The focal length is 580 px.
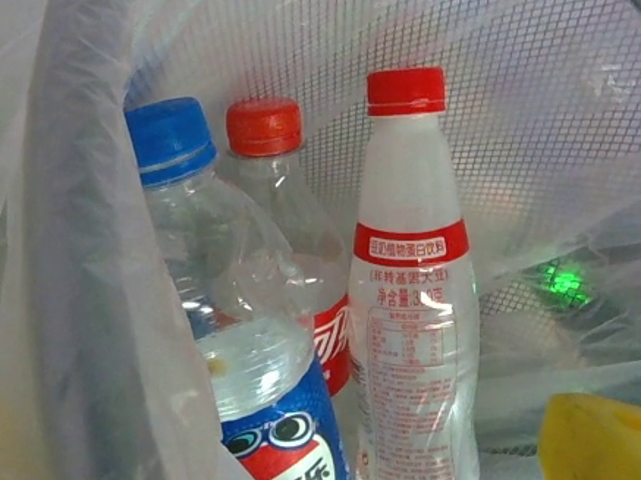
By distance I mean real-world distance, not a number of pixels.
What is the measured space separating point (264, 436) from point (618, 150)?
17.6cm

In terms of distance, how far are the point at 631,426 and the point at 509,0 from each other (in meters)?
0.16

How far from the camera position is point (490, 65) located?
0.731ft

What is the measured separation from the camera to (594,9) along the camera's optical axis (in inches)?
8.14

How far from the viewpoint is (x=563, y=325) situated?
0.29 meters

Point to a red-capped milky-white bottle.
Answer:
(414, 354)

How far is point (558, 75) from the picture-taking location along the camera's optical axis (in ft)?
0.73

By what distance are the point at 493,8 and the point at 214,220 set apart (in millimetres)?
125

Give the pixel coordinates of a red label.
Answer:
[332, 345]

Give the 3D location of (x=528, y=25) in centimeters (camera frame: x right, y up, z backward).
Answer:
(7.6, 7.8, -21.1)

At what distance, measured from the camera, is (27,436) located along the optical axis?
88 mm

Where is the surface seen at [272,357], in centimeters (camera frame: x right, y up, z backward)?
(-1.5, -3.6, -18.0)

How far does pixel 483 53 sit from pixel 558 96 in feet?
0.12

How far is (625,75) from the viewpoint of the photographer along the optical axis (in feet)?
0.72

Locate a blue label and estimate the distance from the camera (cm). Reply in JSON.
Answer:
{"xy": [277, 471], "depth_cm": 19.1}

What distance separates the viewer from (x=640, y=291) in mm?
272

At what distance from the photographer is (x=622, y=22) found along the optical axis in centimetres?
20.9
